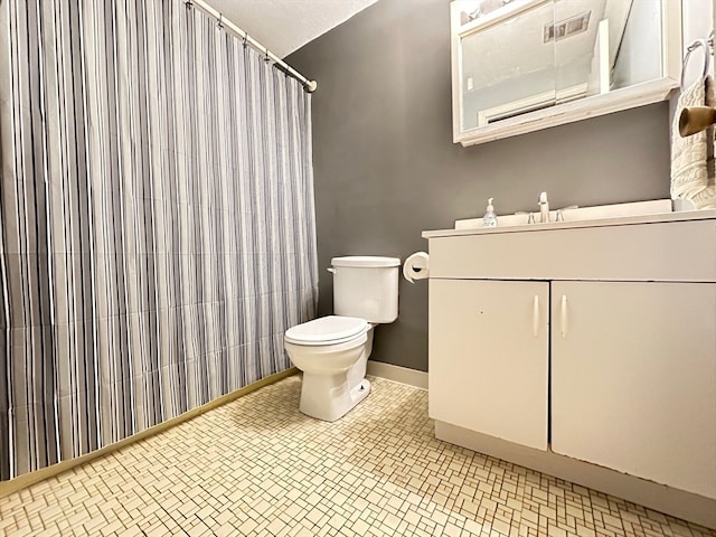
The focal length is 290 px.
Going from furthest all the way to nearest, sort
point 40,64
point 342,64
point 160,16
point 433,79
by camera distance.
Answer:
point 342,64 → point 433,79 → point 160,16 → point 40,64

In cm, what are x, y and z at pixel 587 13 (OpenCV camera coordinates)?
(94, -104, 118)

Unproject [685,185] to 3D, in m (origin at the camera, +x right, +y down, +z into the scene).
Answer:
(0.96, -0.24, 0.85)

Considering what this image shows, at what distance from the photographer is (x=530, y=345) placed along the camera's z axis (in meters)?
0.93

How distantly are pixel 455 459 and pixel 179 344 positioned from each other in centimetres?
123

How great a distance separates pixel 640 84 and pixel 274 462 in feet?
6.31

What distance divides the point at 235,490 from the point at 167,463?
13.3 inches

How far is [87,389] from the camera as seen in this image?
1019mm

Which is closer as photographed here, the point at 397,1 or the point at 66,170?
the point at 66,170

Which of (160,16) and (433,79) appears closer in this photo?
(160,16)

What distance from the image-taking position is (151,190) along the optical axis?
1.20 meters

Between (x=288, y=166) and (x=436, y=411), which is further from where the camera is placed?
(x=288, y=166)

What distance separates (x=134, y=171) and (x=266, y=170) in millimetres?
669

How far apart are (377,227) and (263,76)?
110cm

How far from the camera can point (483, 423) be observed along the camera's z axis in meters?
1.02

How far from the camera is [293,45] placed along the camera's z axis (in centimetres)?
203

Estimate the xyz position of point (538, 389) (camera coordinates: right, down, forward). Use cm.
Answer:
(58, 39, 92)

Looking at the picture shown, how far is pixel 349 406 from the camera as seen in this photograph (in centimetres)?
142

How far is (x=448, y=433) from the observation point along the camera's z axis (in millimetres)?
1160

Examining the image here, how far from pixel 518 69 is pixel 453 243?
0.94 m

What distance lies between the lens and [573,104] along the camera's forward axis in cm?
117

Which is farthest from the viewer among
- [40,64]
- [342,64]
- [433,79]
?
[342,64]

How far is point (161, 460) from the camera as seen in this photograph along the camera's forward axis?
109 cm
